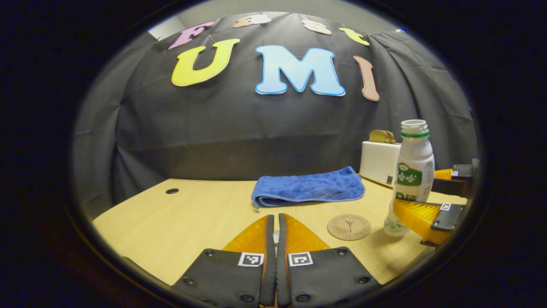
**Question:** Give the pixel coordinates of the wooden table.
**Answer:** [192, 222]

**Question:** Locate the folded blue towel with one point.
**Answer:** [307, 188]

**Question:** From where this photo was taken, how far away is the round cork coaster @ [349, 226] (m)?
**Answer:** 0.201 m

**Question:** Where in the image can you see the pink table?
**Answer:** not found

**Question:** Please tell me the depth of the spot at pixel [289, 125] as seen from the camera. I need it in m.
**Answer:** 0.518 m

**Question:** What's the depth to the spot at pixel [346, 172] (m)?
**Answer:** 0.443 m

